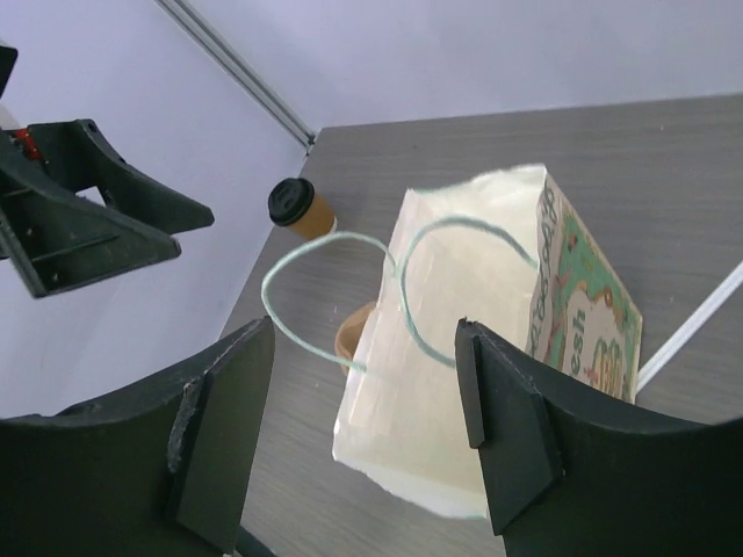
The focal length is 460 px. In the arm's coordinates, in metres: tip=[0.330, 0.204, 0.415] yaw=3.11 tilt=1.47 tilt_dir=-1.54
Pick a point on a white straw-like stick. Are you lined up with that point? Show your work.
White straw-like stick: at (697, 325)
Spot straight below the gripper: (585, 488)
Gap right in the picture ≈ 0.137 m
Gap up in the picture ≈ 0.135 m
Picture right, in the arm's axes = (cos(yaw), sin(yaw)) = (cos(3.11), sin(3.11)) = (-1.000, 0.032)
Picture up, in the arm's axes = (-sin(yaw), cos(yaw)) = (-0.032, -1.000)
Move = gap right * picture right + gap up * picture up = 0.137 * (-1.000, 0.032) + 0.135 * (-0.032, -1.000) = (-0.141, -0.131) m
Target = tip + move = (0.330, 0.204) + (-0.141, -0.131) = (0.189, 0.073) m
Distance to move = sqrt((-0.141)^2 + (-0.131)^2) = 0.192 m
Lined up (within 0.02 m)? 0.192 >= 0.02, so no
